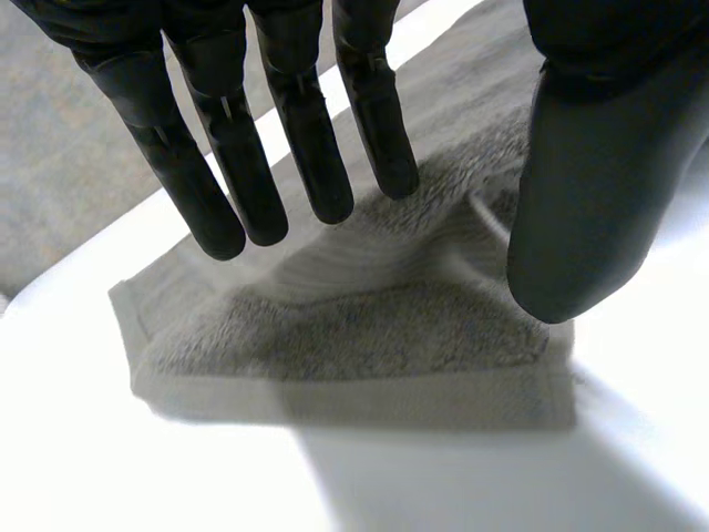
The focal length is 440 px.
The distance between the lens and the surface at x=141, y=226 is 604 millimeters.
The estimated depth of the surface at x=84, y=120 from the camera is 621 millimeters.
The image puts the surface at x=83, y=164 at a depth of 640 millimeters.
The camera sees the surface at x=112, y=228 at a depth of 662 millimeters.
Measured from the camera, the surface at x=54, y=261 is 665 millimeters away.
